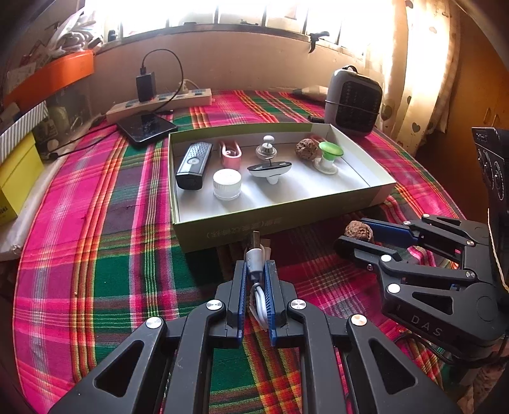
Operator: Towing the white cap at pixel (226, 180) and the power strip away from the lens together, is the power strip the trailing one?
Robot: no
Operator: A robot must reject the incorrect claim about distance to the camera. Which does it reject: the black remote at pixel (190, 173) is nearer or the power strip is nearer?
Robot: the power strip is nearer
